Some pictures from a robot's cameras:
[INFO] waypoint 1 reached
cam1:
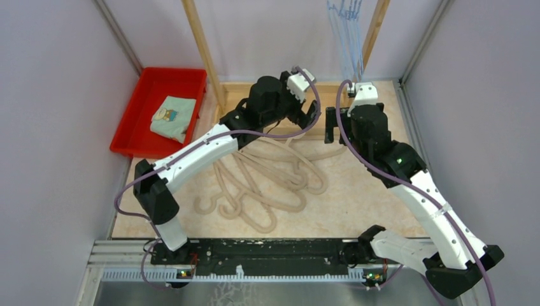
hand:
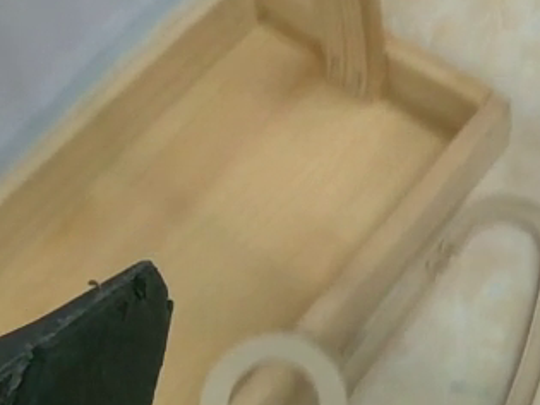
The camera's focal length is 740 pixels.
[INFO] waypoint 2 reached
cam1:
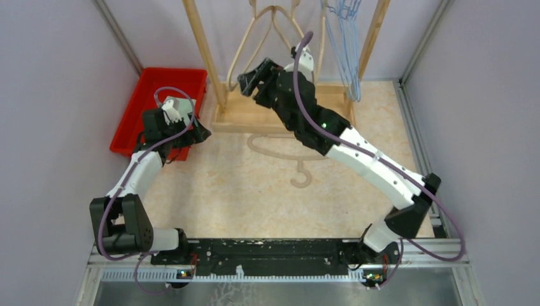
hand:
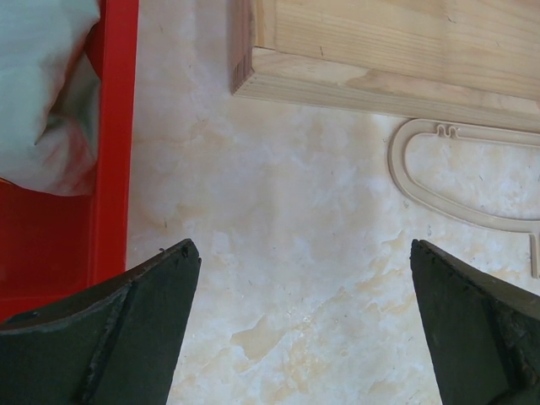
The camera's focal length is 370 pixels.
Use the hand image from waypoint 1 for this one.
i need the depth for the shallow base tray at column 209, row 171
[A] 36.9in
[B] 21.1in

B

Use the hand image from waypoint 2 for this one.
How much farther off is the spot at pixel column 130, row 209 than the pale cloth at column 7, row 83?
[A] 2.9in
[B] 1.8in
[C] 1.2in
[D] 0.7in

A

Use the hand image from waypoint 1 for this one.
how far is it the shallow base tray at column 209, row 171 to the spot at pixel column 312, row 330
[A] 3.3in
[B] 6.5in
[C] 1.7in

B

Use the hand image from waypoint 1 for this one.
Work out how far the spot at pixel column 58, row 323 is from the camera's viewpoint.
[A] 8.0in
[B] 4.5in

B

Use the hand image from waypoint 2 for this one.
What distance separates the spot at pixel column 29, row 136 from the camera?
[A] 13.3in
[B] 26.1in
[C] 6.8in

C

